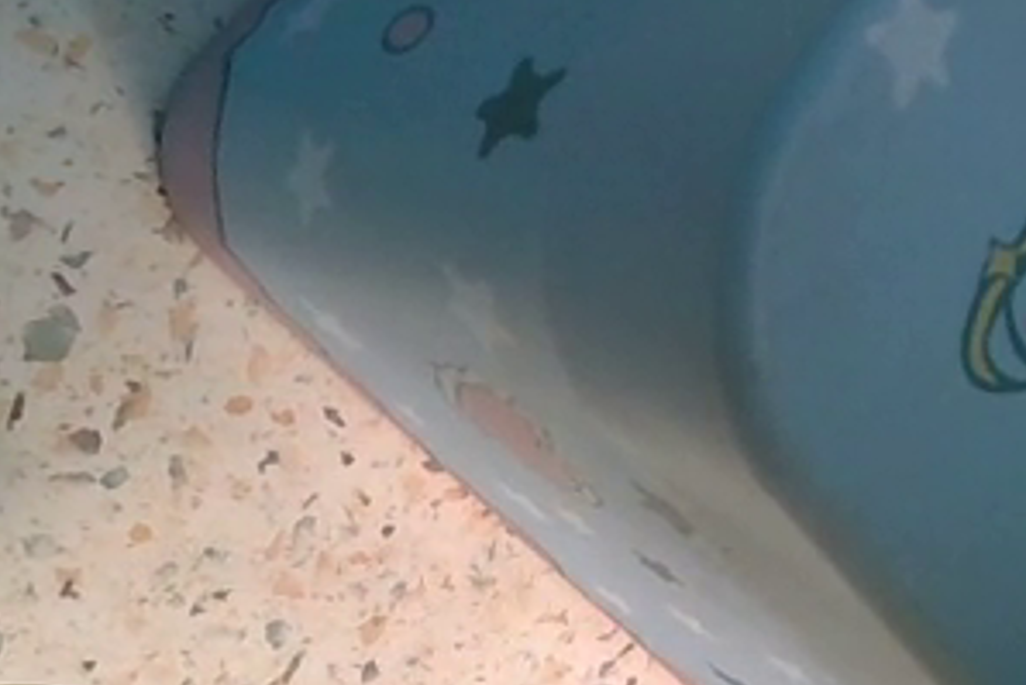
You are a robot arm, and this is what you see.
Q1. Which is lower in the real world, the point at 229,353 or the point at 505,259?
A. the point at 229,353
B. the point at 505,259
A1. A

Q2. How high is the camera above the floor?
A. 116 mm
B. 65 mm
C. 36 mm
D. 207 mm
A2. A

